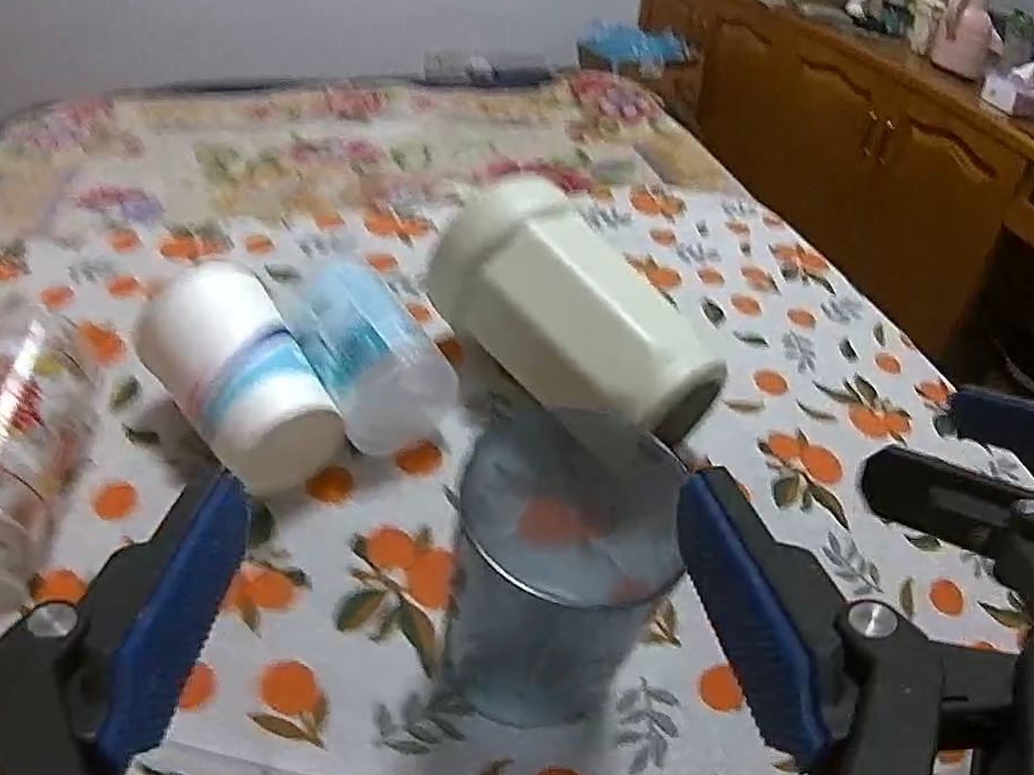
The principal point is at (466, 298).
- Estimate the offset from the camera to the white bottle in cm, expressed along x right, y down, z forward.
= (-8.8, 3.1, 26.5)
